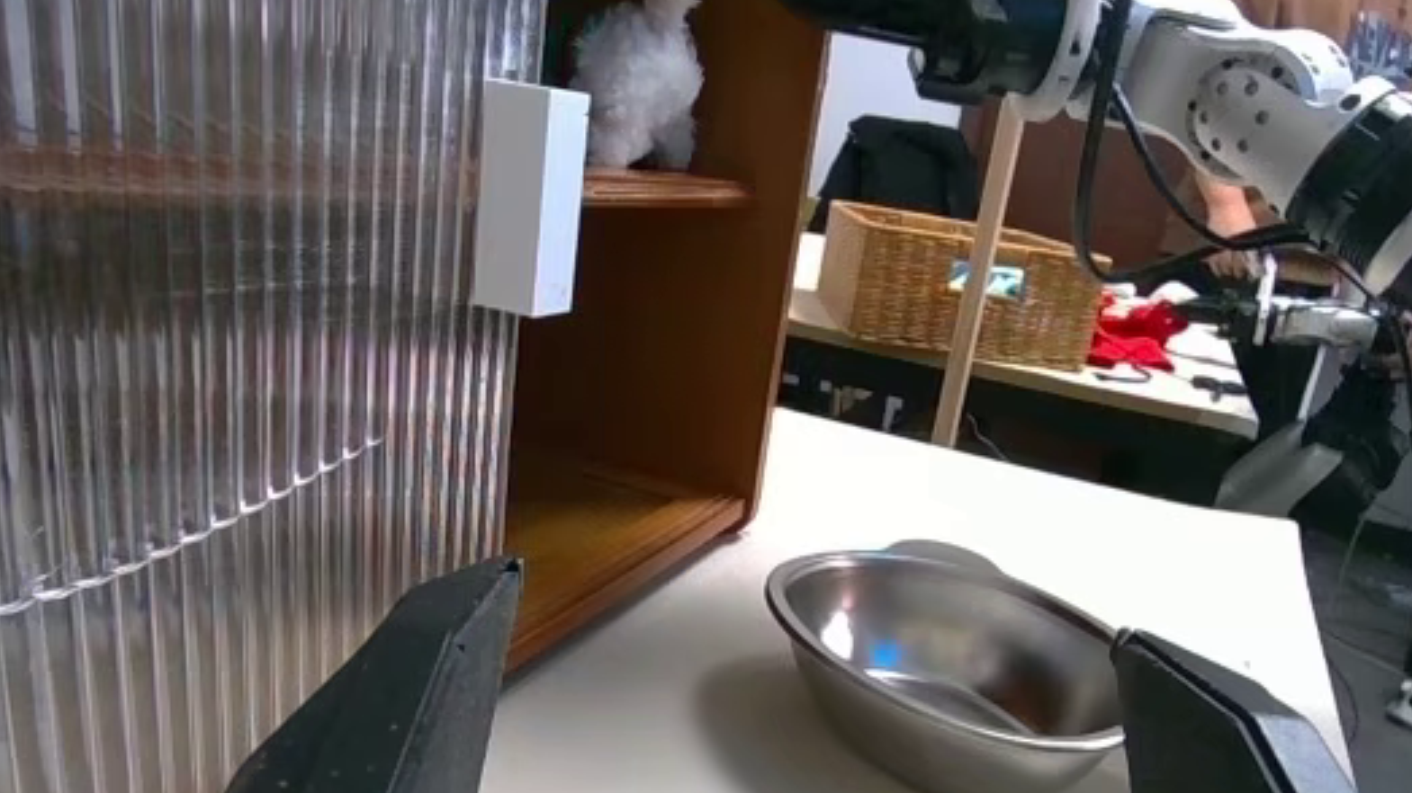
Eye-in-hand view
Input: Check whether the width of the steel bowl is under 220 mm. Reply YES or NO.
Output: YES
